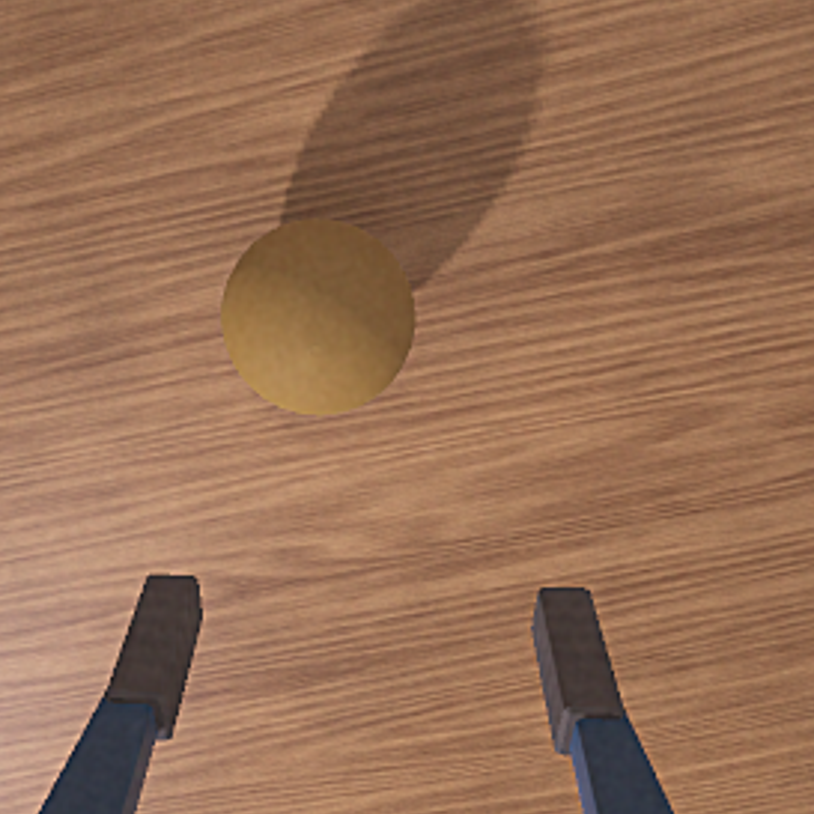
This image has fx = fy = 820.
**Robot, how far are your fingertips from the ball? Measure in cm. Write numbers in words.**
Eight centimetres

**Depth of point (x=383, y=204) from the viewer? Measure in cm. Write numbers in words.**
Nineteen centimetres

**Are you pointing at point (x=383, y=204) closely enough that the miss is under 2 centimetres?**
Yes

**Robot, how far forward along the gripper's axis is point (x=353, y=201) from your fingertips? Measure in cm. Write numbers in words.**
Twelve centimetres

